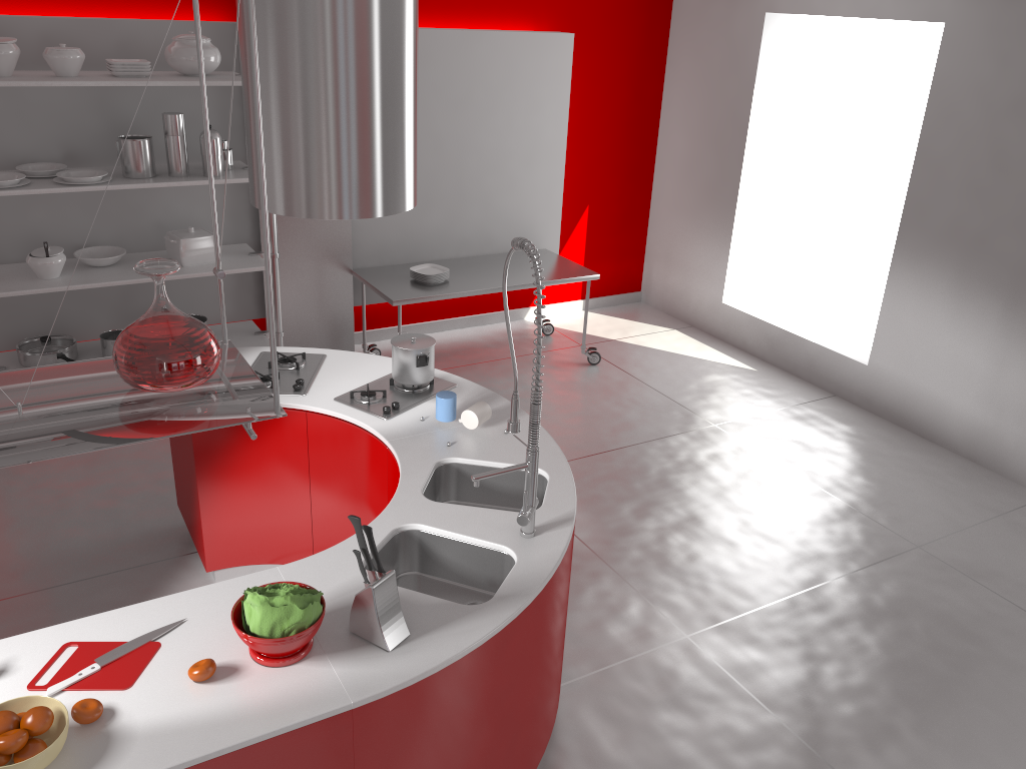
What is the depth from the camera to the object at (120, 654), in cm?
220.5
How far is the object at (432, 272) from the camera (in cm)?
583.8
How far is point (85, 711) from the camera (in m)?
1.981
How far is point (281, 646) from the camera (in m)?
2.183
